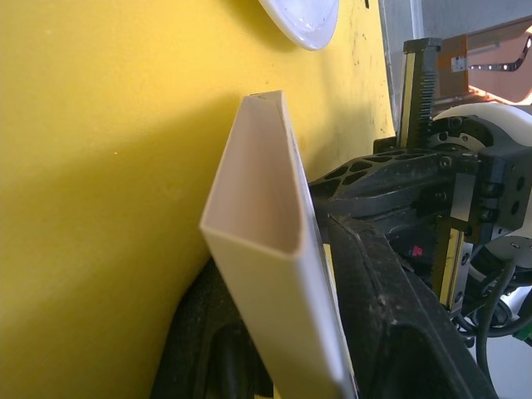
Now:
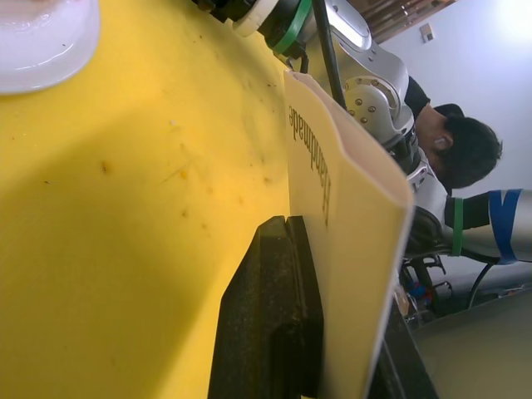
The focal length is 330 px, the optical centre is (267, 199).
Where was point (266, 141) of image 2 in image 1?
hidden
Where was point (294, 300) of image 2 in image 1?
on the gripper
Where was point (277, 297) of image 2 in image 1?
on the gripper
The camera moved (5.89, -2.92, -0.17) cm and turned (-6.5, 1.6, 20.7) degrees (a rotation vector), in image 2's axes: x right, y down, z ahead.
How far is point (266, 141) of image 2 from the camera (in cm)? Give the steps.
Same point in image 1: hidden, so can't triangulate
Depth ≈ 27.1 cm
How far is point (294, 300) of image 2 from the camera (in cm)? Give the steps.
Same point in image 1: it moves with the camera, so can't triangulate
Depth ≈ 6.0 cm
